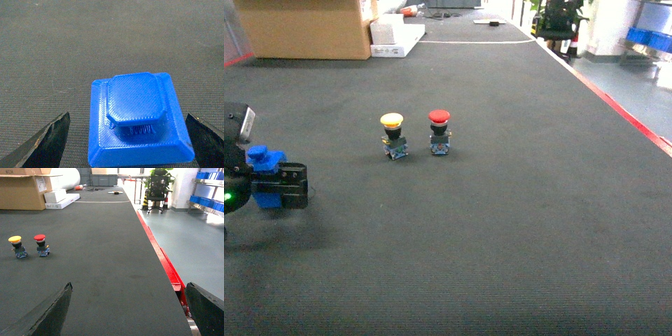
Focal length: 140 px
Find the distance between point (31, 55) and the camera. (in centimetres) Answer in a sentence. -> Point (31, 55) sits about 21.4 cm away.
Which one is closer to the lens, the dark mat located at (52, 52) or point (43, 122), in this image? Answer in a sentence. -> Point (43, 122) sits closer.
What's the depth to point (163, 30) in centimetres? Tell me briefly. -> Around 21.3 cm.
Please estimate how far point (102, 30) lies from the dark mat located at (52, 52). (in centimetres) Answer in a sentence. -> I'd say 8.5 cm.
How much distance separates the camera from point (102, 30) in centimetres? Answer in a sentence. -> That's 23.1 cm.
